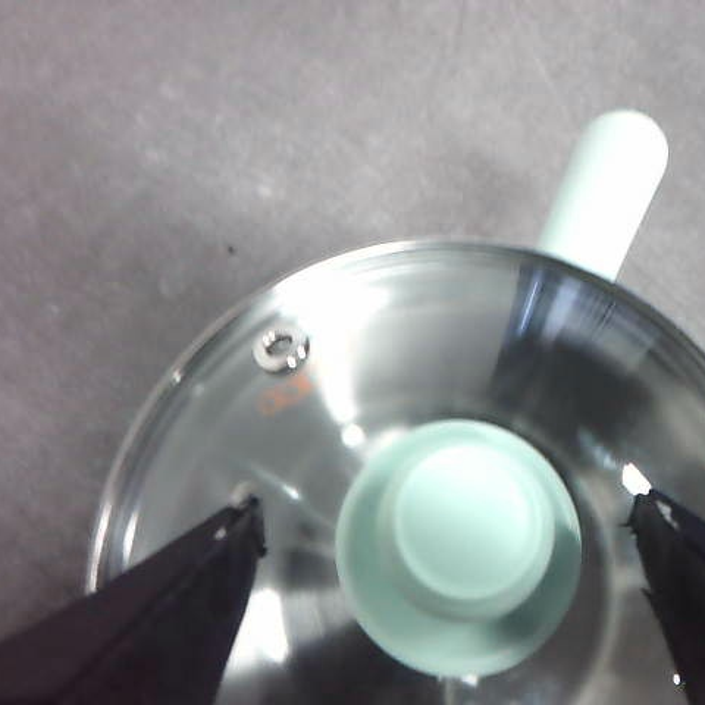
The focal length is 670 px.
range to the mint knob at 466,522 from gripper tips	11mm
